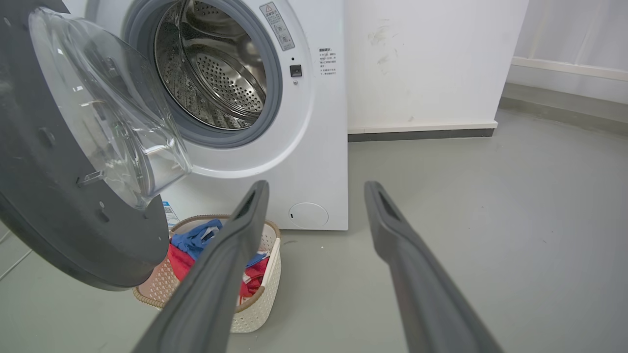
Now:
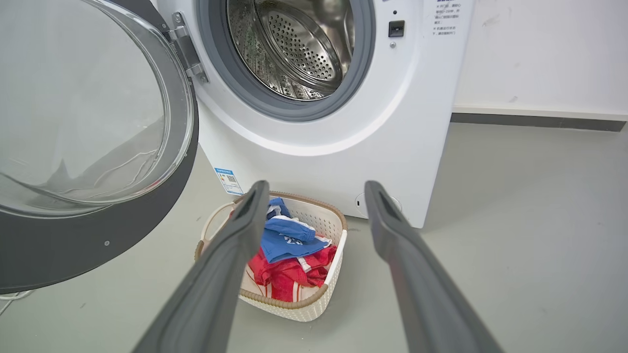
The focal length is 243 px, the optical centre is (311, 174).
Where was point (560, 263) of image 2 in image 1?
[456, 241]
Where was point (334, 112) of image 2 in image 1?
[259, 136]
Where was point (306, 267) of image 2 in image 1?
[246, 279]
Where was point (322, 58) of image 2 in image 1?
[250, 92]
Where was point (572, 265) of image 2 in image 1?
[464, 241]
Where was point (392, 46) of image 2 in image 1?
[295, 83]
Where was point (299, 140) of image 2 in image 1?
[231, 165]
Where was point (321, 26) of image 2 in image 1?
[245, 66]
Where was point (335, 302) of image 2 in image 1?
[278, 309]
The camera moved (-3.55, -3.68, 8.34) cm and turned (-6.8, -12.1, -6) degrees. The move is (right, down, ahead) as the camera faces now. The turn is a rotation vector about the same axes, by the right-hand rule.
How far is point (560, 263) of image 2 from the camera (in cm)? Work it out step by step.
In image 1: (456, 241)
Lens distortion: too large to triangulate
Depth by eye ≈ 51.7 cm
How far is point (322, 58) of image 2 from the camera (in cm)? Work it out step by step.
In image 1: (250, 92)
Lens distortion: small
With the camera's turn undone = (250, 92) rotated by (6.8, 12.1, 6) degrees = (311, 58)
Disparity in x = 311 - 322 = -11 px
Pixels from centre = 311 - 311 = 0 px
Depth = (focal length × move right - pixels from centre × move ahead) / disparity = (243 × (-3.55) - 0 × 8.34) / (-11) = (-862.65 - 0) / (-11) = -862.65 / (-11) = 78.4 cm
